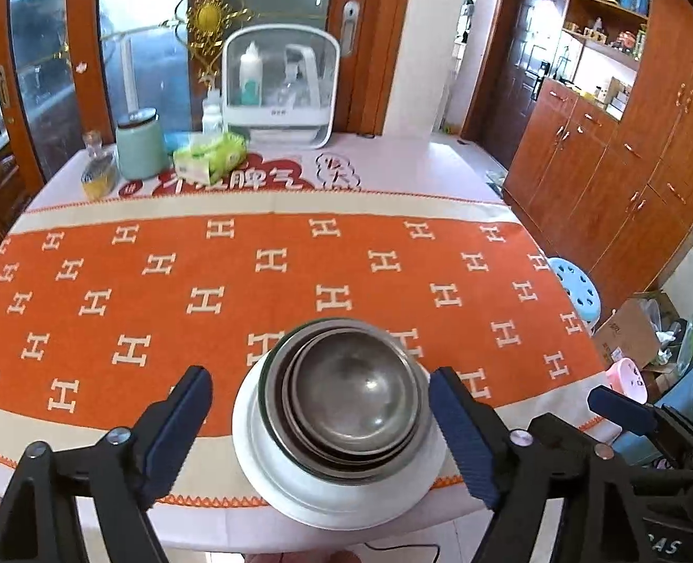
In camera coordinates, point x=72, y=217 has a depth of 46.2 cm.
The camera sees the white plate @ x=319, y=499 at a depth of 25.6 cm.
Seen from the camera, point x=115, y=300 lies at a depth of 36.7 cm.
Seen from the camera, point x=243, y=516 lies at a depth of 23.8 cm.
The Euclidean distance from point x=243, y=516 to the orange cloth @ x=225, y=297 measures 27.4 cm.
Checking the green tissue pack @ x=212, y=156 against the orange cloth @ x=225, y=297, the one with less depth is the orange cloth.
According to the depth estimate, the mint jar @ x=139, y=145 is 51.1 cm from the camera.
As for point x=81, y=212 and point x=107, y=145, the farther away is point x=107, y=145.
